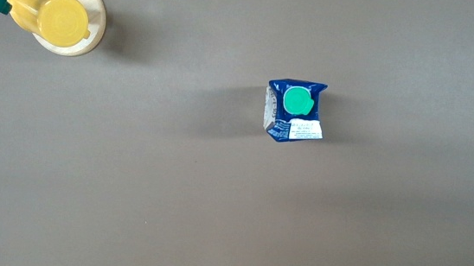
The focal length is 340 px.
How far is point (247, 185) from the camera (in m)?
0.618
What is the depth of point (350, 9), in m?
0.547
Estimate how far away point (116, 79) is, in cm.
58.5
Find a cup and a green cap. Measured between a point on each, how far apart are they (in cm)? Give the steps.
Cup: at (44, 10), depth ≈ 40.4 cm
Green cap: at (298, 101), depth ≈ 38.5 cm
Gap across the image ≈ 32.7 cm
Depth gap = 40.4 - 38.5 = 1.9 cm
Distance = √(gap across the image² + depth gap²) = √(32.7² + 1.9²) = 32.8 cm
